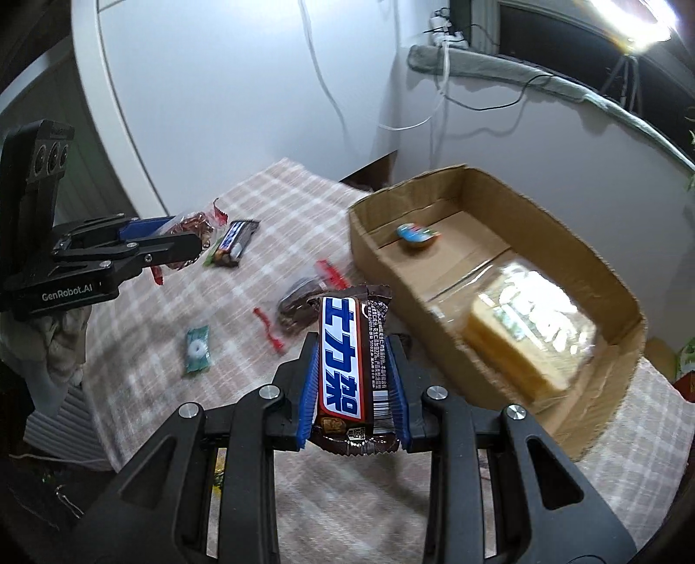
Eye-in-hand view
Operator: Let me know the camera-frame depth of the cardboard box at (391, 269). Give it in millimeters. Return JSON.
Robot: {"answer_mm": 179}
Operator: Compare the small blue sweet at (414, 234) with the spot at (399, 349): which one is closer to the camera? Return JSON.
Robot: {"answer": "spot at (399, 349)"}
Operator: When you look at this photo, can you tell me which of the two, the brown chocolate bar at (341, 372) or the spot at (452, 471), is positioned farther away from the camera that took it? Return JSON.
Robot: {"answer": "brown chocolate bar at (341, 372)"}
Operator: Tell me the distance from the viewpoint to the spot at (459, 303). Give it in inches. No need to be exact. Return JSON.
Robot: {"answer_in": 9}
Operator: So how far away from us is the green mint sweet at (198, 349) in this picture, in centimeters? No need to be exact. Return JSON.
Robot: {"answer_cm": 21}
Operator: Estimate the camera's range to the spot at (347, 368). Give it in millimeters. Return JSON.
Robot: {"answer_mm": 102}
